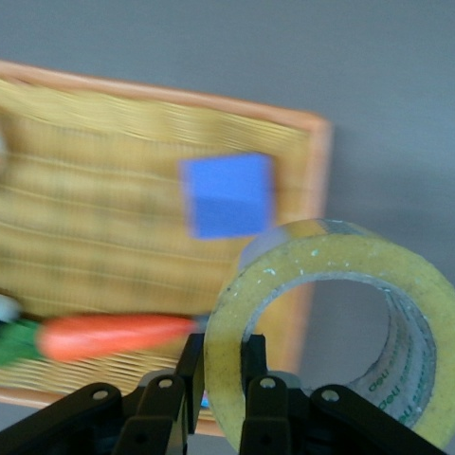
Query: To set a cup down right next to the tape, which side of the image should it go on, left or right?
Result: Right.
Query: If the arm was aimed at the carrot but stopped at the tape, on which side of its target did it miss, left or right?
Result: Right.
Query: If the tape were perfectly sharp in this shot, would any blur on the carrot come from it being in front of the focus or behind the focus?
Result: Behind the focus.
